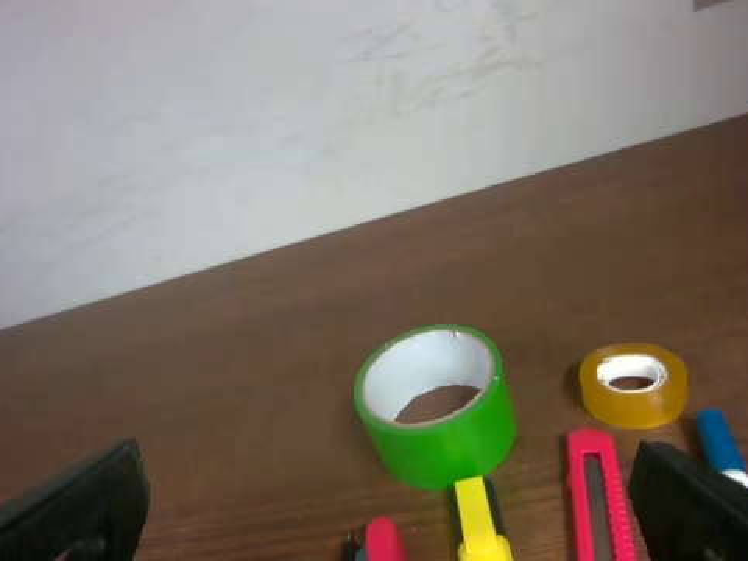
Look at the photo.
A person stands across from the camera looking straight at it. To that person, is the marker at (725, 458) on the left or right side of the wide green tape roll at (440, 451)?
left
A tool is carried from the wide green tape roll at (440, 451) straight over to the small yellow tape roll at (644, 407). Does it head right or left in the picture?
right
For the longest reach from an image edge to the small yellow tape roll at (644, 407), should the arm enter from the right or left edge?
left
